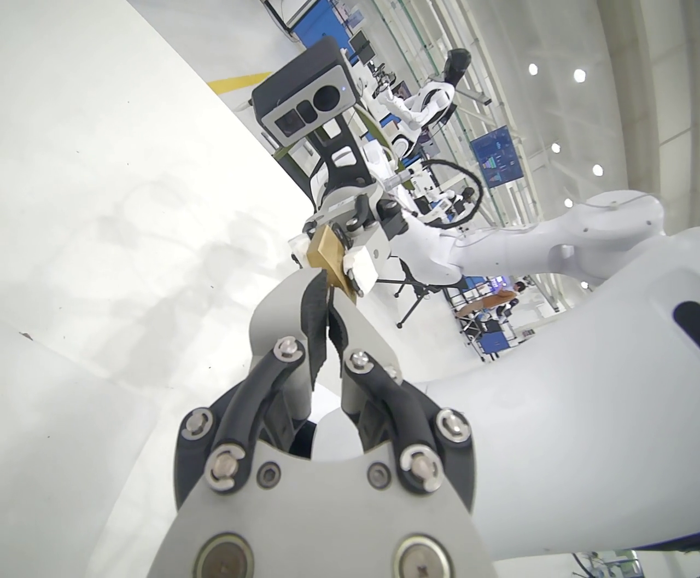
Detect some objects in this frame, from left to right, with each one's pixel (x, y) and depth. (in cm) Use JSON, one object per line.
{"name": "blue monitor screen", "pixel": [495, 151], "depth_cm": 472.8}
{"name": "blue bin", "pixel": [495, 342], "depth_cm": 454.0}

